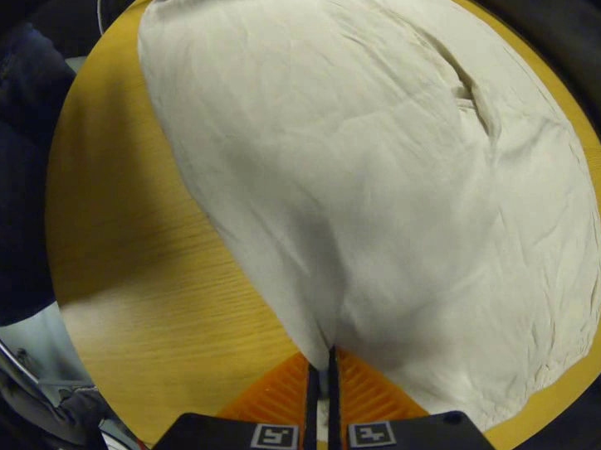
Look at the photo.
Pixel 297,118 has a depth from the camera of 0.146 m.
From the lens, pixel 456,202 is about 0.143 m away.
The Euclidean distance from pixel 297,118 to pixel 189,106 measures 0.072 m.
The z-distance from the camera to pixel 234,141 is 0.143 m.
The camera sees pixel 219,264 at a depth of 0.139 m.
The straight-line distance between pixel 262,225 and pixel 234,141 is 0.058 m.
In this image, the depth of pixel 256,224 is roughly 0.137 m.
